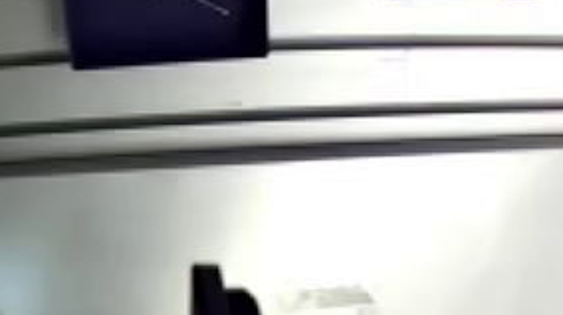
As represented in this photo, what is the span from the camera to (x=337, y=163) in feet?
1.771

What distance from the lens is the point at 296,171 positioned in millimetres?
536

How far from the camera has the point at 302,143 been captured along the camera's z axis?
0.542 metres

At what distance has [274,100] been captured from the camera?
1.721ft

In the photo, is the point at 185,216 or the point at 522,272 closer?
the point at 185,216

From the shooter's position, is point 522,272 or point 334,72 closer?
point 334,72

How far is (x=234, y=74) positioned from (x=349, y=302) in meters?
0.203

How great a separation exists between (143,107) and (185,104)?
2.8cm

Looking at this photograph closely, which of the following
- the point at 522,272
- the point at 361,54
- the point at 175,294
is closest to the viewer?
the point at 361,54

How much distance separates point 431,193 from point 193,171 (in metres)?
0.178

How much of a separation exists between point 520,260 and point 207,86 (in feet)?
0.965

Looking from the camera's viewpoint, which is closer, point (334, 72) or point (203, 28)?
point (203, 28)

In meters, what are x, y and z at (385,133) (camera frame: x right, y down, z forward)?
(0.076, -0.017, 0.551)

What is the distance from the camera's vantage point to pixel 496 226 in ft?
1.916

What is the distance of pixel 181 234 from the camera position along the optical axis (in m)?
0.541

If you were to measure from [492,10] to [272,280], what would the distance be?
25.7 centimetres

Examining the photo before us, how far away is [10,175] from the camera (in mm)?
505

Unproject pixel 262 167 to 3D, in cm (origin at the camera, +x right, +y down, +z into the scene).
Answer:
(-1.3, 0.7, 53.1)

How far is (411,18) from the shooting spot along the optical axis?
1.700 feet

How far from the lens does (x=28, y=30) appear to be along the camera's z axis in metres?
0.477

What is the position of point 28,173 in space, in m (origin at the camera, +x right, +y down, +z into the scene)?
(-0.174, 0.010, 0.506)

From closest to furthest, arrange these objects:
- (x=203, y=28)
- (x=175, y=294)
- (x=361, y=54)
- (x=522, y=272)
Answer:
(x=203, y=28) → (x=361, y=54) → (x=175, y=294) → (x=522, y=272)

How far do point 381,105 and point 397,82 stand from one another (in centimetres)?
2.2
